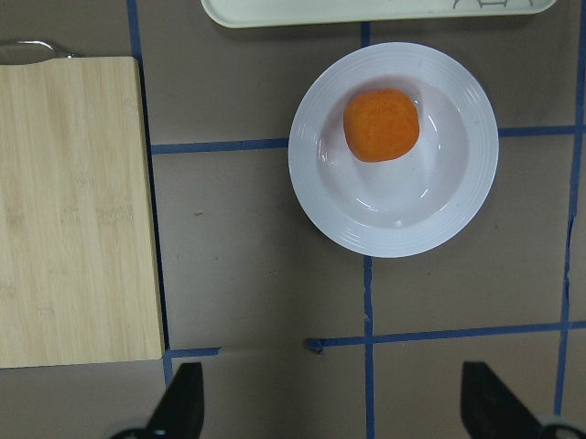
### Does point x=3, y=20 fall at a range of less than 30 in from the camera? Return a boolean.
true

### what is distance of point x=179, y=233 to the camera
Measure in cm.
around 47.5 cm

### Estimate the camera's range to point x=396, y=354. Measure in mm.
around 514 mm

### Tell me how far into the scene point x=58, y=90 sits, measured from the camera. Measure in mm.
around 437 mm

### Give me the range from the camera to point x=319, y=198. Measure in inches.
around 17.7 in

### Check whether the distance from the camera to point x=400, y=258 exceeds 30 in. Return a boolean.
false

